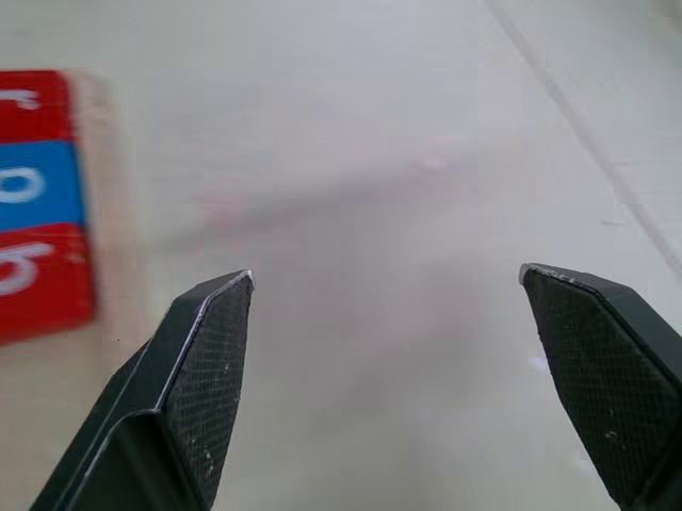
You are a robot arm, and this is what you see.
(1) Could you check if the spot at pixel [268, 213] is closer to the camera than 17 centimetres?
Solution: Yes
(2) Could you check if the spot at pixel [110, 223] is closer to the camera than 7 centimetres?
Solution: No
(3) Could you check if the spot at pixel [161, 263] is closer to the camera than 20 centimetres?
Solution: Yes
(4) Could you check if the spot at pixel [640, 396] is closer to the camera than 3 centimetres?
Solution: No
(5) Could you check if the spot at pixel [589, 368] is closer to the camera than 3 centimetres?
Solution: No
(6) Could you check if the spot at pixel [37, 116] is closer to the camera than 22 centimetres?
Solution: Yes
